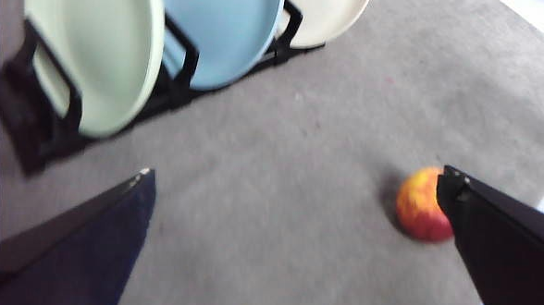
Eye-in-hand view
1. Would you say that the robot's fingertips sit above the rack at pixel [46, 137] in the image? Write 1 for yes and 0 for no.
0.
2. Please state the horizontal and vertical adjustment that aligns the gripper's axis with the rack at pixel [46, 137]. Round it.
Shift 23 cm to the left and 10 cm down.
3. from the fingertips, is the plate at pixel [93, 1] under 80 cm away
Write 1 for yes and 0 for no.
1
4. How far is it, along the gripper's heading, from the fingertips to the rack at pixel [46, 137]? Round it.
About 23 cm along the axis.
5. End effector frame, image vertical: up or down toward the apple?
Nudge it down.
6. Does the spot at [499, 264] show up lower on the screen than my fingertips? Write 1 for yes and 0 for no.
1.
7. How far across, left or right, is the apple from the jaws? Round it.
From here, 12 cm to the right.
